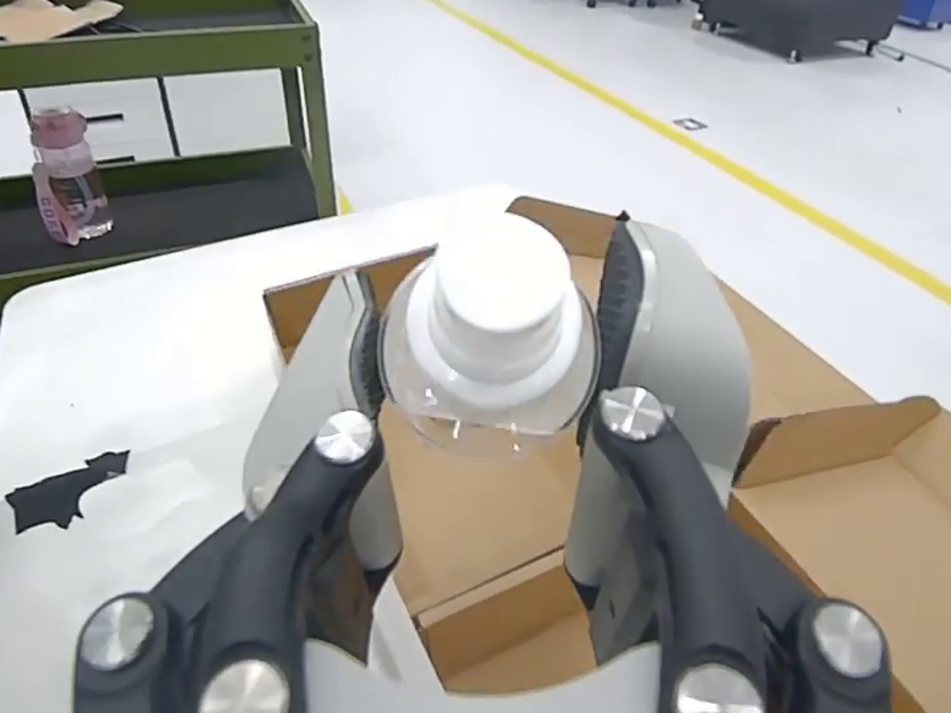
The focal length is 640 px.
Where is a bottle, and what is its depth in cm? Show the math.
Position in the image: (69, 182)
Opposite edges: (47, 108), (82, 240)
Apparent size = √((82 − 47)² + (240 − 108)²) = 137 px
Actual size ≈ 21.5 cm
Depth = focal length × actual size ÷ apparent size = 640 × 21.5 ÷ 137 = 100.4 cm
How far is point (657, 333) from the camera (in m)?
0.105
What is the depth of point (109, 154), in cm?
186.1
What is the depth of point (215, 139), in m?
2.015
